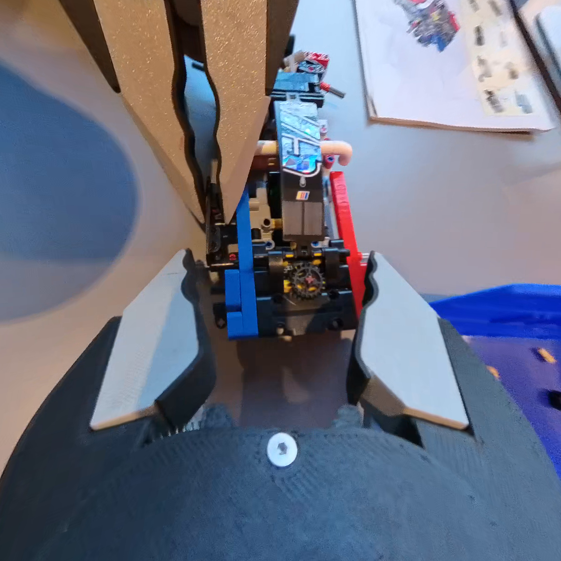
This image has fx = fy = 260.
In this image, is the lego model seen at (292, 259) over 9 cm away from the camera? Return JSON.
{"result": true}
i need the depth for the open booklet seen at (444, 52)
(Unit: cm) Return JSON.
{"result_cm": 26.8}
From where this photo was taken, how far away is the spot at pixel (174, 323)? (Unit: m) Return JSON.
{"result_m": 0.084}
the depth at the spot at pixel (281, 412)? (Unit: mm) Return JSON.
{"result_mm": 173}
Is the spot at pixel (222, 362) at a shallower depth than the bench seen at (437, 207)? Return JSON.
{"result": true}
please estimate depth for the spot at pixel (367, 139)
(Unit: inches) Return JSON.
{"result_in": 9.2}
